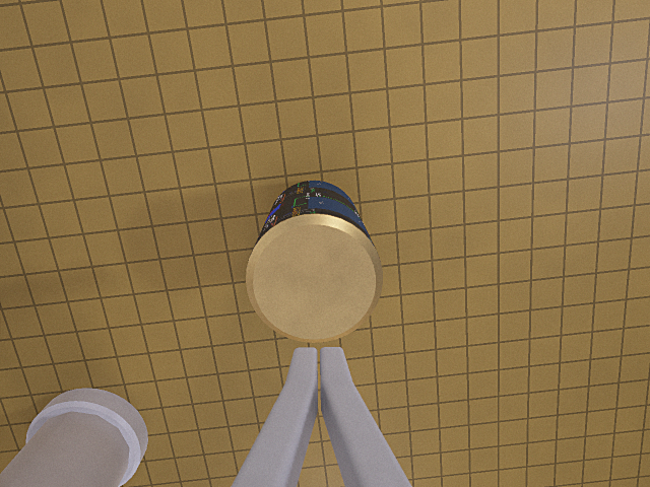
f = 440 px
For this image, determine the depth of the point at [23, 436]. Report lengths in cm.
Approximately 36.7 centimeters.
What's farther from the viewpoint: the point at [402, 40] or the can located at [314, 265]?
The point at [402, 40].
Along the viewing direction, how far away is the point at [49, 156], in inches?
Approximately 12.0 inches.
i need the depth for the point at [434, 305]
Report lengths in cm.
Approximately 34.5 centimeters.
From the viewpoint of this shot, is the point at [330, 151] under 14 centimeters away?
No.
